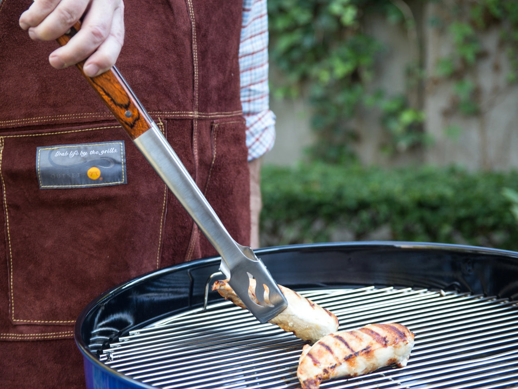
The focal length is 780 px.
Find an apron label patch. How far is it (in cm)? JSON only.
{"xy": [81, 165], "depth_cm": 100.7}
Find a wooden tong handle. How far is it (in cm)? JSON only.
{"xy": [115, 94], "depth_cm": 84.7}
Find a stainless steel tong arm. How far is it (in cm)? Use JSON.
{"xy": [214, 229], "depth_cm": 86.1}
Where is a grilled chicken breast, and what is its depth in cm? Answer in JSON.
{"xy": [294, 313], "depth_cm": 90.7}
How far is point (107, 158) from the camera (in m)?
1.018
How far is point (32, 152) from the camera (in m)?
1.011
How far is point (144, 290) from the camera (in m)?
0.977
